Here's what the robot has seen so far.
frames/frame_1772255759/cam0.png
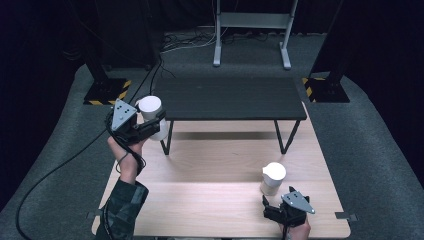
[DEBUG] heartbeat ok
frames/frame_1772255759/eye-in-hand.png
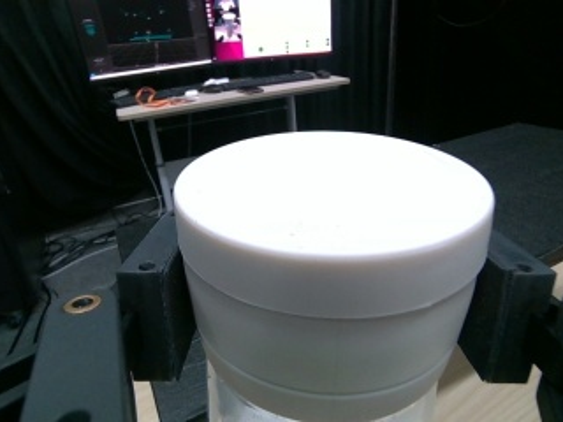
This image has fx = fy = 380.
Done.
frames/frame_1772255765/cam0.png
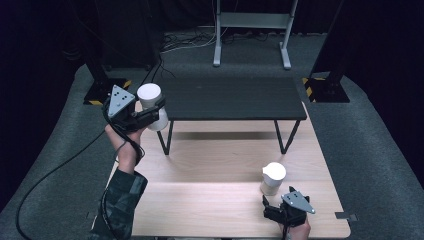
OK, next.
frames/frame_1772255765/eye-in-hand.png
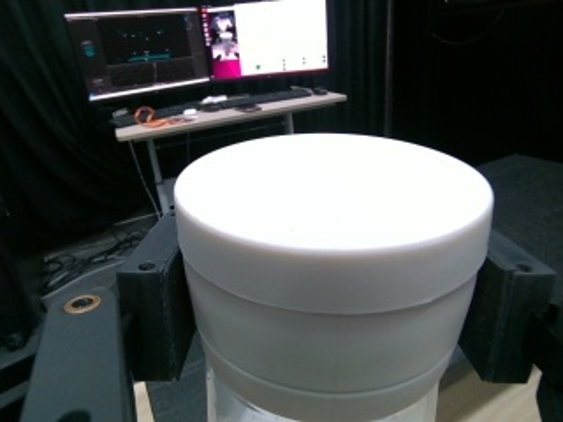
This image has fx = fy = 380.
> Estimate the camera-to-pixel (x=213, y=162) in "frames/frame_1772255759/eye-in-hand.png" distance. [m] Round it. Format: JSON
{"answer_m": 0.08}
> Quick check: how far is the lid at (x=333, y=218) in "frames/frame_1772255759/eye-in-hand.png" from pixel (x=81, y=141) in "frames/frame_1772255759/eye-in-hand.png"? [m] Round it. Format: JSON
{"answer_m": 2.10}
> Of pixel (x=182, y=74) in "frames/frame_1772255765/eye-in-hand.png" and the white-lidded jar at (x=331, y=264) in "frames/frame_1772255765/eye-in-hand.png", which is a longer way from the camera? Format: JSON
{"answer": "pixel (x=182, y=74) in \"frames/frame_1772255765/eye-in-hand.png\""}
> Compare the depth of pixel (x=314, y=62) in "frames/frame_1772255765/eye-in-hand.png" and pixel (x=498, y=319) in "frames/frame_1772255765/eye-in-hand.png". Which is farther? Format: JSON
{"answer": "pixel (x=314, y=62) in \"frames/frame_1772255765/eye-in-hand.png\""}
